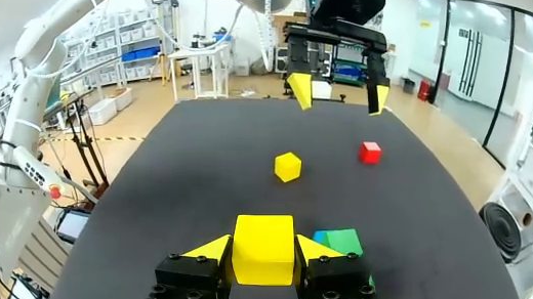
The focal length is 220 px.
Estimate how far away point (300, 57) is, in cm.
21.4
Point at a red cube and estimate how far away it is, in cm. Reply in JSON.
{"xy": [370, 151], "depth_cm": 37.0}
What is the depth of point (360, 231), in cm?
25.6
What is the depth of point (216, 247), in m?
0.089
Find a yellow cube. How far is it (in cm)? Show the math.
Pixel: (288, 164)
Endpoints: (283, 153), (292, 180)
Span in pixels = √((292 - 283)² + (180 - 153)²) = 28 px
True span ≈ 4.3 cm
Distance from the camera = focal length · true span / span in pixels = 220 · 4.3 / 28 = 33.8 cm
